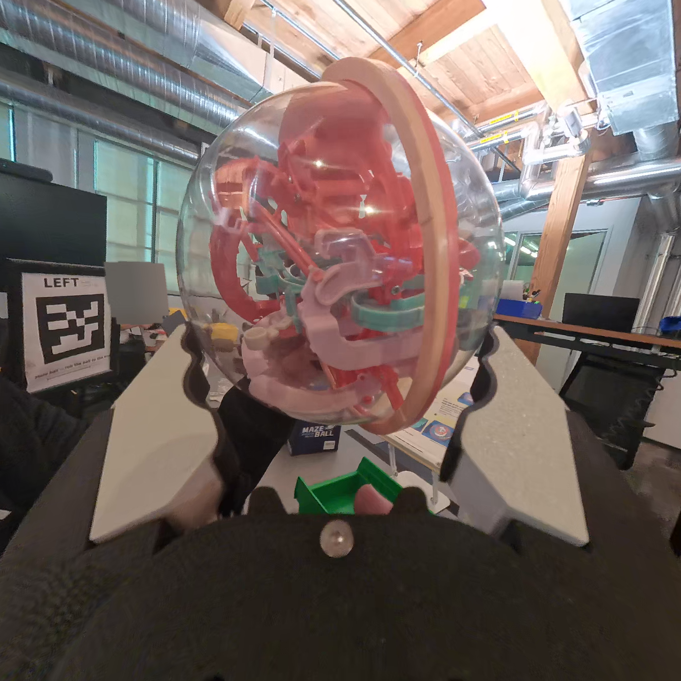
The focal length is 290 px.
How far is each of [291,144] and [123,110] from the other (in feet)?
18.348

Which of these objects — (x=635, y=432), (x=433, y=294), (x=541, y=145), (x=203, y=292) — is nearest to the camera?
(x=433, y=294)

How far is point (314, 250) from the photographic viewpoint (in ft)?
0.312

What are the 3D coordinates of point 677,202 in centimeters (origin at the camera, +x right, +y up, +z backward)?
(321.1, 131.1, -271.8)

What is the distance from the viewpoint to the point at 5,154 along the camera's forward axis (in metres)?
3.497

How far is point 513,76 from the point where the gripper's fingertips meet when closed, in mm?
3899

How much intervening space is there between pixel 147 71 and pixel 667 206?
489.2 cm

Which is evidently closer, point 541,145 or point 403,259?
point 403,259

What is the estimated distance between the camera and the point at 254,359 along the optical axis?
0.110 meters

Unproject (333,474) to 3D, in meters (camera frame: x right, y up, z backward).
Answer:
(-0.020, -0.411, -0.874)

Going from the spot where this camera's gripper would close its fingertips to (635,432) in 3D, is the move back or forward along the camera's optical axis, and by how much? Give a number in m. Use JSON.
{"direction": "forward", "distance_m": 1.592}

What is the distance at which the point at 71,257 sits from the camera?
9.705ft

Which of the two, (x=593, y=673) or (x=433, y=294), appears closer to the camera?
(x=593, y=673)

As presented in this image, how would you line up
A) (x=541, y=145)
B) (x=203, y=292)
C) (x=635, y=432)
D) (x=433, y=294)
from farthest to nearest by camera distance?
(x=541, y=145) > (x=635, y=432) > (x=203, y=292) > (x=433, y=294)

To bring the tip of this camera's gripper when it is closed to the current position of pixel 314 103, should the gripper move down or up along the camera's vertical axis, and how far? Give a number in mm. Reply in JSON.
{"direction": "up", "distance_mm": 64}

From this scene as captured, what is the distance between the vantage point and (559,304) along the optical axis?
367.1 cm

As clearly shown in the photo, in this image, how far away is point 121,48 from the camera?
2.353m

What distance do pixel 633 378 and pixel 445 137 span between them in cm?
258.0

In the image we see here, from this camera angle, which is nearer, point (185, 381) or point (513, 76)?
point (185, 381)

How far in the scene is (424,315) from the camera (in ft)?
0.276

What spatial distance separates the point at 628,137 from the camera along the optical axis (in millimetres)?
2619

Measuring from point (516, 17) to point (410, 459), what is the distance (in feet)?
8.049

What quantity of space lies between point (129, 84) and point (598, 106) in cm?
376.6

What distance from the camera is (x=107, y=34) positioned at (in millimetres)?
2305

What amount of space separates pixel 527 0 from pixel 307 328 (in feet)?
8.252

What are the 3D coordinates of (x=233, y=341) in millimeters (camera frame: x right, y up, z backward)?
(-42, 0, -111)

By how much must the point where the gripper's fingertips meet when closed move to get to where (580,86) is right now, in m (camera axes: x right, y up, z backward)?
(1.689, 1.777, -1.863)
